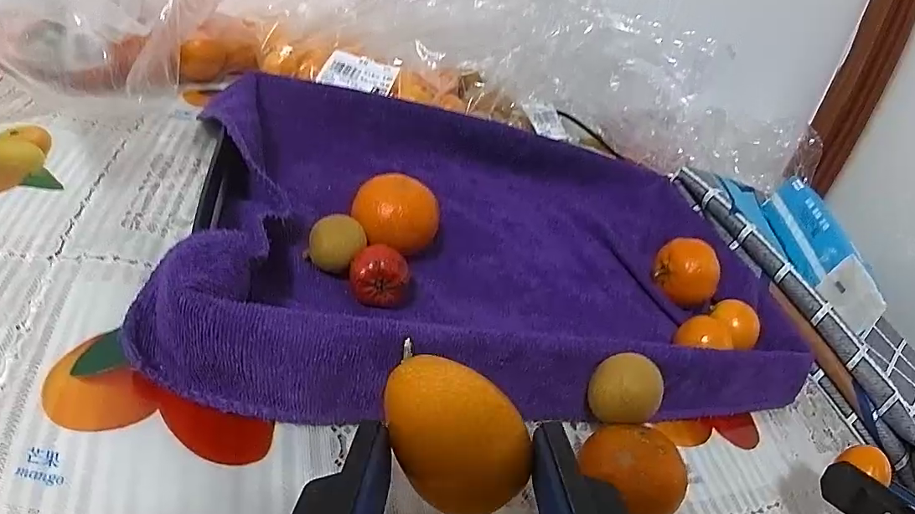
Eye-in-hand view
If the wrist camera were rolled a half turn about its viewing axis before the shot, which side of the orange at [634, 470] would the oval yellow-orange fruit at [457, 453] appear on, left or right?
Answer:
Right
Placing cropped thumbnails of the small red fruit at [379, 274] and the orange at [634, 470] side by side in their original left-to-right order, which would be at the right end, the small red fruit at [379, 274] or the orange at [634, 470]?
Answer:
The orange
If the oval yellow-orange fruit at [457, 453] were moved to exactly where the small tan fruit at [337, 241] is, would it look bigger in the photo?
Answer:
No
